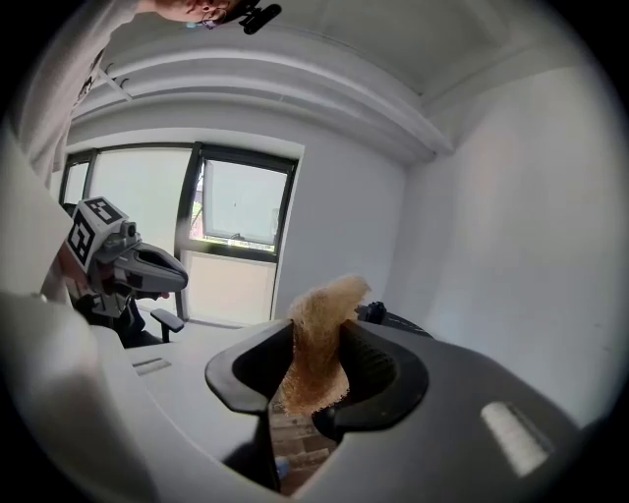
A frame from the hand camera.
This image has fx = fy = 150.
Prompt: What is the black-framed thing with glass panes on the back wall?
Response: A window

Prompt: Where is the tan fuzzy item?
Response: It is between the dark jaws of the gripper in front.

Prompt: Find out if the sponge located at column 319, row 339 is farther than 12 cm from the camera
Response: No

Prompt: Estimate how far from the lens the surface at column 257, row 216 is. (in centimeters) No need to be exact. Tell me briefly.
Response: About 138 cm.

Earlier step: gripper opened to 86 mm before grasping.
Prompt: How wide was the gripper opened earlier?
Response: The gripper was opened to 86 mm.

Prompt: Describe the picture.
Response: A fisheye view of a white room with windows shows a gripper holding a tan, fuzzy piece of material, with another gripper marked with black and white squares at the left.

